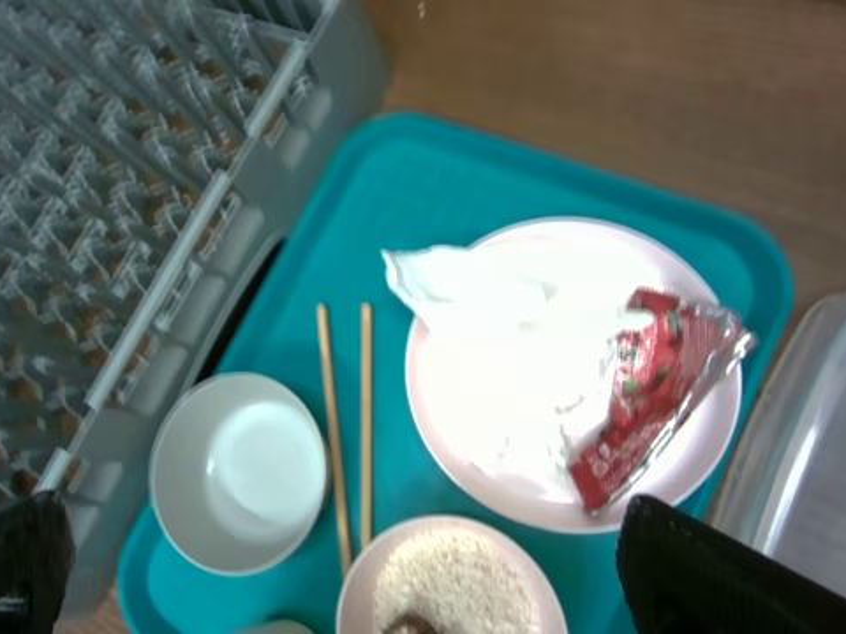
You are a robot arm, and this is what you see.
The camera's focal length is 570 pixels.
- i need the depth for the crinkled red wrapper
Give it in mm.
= 309
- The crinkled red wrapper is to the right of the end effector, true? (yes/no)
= yes
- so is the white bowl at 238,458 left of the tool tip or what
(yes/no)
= yes
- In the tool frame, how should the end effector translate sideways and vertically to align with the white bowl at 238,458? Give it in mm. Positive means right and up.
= -74, -187
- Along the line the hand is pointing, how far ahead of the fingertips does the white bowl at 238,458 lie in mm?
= 250
